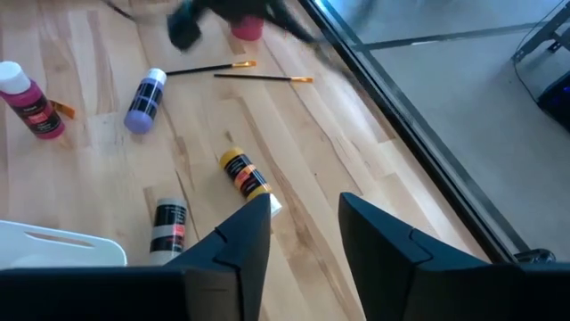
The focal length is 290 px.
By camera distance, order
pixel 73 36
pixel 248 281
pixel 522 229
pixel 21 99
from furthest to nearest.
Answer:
pixel 522 229, pixel 73 36, pixel 21 99, pixel 248 281

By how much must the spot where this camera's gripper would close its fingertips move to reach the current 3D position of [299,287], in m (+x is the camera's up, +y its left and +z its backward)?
(-0.130, -0.008, -0.223)

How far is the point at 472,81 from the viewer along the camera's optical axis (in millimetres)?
2128

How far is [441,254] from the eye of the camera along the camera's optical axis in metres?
0.062

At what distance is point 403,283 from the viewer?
0.063 metres

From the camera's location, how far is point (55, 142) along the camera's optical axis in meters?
0.362

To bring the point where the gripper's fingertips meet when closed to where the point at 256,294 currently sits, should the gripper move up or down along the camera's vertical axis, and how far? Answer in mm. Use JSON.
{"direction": "down", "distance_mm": 19}

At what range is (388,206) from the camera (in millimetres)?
416

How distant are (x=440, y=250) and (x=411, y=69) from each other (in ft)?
7.429

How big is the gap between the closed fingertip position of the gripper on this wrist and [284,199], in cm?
28.1

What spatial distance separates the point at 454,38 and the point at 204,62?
261.7 centimetres

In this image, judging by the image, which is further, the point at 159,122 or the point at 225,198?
the point at 159,122

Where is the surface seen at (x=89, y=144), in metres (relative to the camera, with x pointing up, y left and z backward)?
(0.017, 0.249, -0.370)

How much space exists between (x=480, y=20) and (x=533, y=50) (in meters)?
0.573

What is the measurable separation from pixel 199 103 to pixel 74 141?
0.169 metres

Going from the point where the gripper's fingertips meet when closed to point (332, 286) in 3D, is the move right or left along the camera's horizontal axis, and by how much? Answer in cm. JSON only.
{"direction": "right", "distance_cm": 4.7}

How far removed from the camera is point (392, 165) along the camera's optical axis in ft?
1.498

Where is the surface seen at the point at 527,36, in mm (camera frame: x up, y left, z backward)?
(1138, -2283, -2688)

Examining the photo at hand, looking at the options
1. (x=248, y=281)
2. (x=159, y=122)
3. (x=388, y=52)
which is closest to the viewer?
(x=248, y=281)

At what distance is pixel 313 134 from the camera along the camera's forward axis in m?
0.457

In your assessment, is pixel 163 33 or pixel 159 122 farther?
pixel 163 33

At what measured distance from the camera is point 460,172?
1.628 m

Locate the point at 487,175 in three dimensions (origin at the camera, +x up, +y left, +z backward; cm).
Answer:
(-10.0, -118.0, -166.4)

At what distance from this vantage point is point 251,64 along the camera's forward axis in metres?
0.509

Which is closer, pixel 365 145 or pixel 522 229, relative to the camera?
pixel 365 145

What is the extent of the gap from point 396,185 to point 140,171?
1.182 ft

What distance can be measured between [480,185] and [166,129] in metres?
1.754
